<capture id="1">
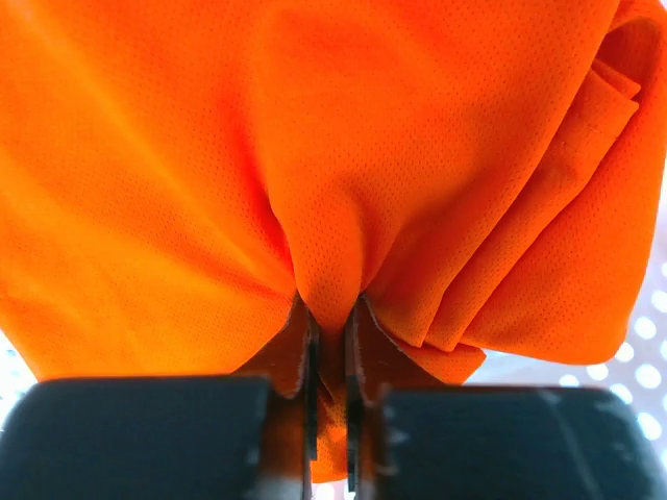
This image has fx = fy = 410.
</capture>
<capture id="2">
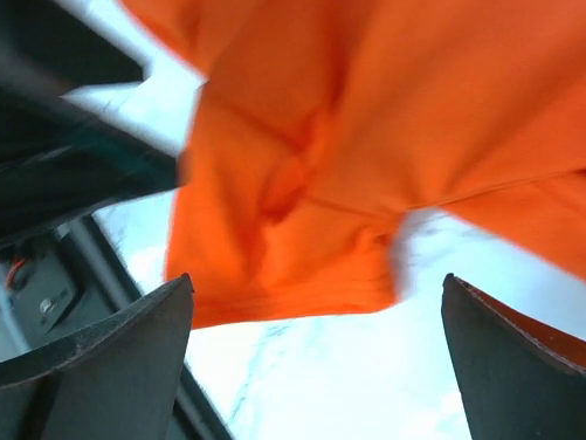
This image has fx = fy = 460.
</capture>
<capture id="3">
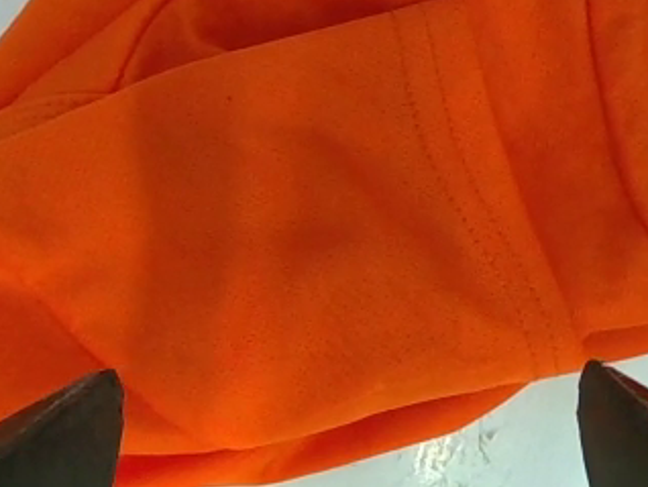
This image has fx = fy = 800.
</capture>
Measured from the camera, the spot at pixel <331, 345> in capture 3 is 20 cm away.
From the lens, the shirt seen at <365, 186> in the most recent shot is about 19 cm away.
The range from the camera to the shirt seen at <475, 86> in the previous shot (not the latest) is 18 cm.
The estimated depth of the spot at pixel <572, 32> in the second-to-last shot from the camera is 17 cm.
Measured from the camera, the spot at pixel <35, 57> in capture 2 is 21 cm away.
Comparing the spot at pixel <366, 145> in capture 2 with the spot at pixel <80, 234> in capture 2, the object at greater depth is the spot at pixel <80, 234> in capture 2.
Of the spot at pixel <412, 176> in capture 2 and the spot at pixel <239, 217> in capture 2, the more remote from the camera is the spot at pixel <239, 217> in capture 2.
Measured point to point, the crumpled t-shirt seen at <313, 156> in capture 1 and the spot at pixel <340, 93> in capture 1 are 2 cm apart.
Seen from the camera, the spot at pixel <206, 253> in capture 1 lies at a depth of 13 cm.
